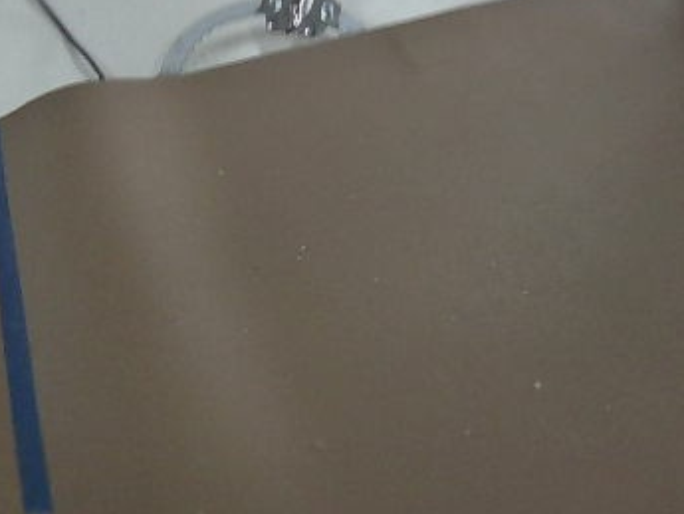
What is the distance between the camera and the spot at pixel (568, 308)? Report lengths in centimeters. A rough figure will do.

37

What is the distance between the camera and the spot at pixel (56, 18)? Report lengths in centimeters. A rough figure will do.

62

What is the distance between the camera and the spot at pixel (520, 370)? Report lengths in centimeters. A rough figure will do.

35

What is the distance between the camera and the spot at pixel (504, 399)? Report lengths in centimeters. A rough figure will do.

35

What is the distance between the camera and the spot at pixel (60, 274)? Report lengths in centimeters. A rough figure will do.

38

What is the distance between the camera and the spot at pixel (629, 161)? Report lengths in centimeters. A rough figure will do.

40

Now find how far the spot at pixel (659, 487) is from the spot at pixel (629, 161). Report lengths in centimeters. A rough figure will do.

14

